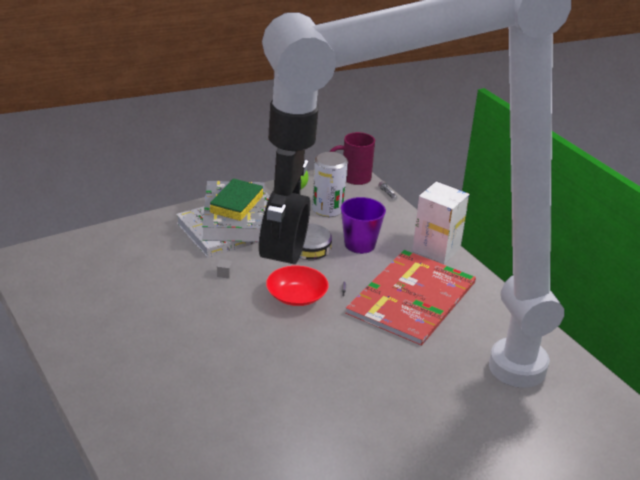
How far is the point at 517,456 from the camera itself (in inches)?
58.65

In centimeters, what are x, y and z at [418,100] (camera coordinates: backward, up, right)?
(-452.1, 64.5, 45.6)

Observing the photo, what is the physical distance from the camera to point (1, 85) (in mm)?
4124

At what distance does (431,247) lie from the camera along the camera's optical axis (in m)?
1.900

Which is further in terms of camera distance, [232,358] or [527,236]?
[232,358]

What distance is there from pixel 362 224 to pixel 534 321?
1.445 feet

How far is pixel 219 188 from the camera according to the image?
1986 mm

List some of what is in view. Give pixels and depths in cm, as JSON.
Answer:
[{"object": "sponge", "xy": [236, 199], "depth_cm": 190.7}]

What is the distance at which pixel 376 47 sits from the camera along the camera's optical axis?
120.5cm

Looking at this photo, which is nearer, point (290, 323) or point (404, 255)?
point (290, 323)

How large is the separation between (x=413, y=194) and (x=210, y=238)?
2.030m

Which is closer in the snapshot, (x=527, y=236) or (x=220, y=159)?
(x=527, y=236)

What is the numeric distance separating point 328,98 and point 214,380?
303.2 cm

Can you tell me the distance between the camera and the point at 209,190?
6.489 feet

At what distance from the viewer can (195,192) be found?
12.300 ft

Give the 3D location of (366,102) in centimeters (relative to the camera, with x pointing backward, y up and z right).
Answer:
(-447.5, 63.0, 21.3)

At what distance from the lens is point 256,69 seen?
179.53 inches

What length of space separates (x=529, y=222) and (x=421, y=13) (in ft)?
1.287
